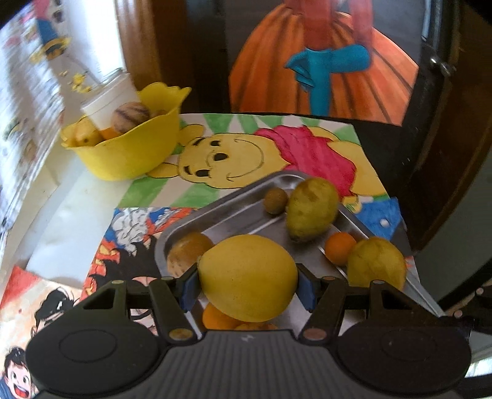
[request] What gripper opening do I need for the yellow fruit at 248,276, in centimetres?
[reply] About 5.6 cm.
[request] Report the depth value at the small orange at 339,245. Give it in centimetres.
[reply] About 19.8 cm.
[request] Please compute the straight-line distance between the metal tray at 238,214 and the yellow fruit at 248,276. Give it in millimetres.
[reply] About 150 mm.
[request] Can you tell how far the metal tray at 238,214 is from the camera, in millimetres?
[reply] About 262 mm.
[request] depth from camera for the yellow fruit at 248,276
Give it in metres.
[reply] About 0.116 m.
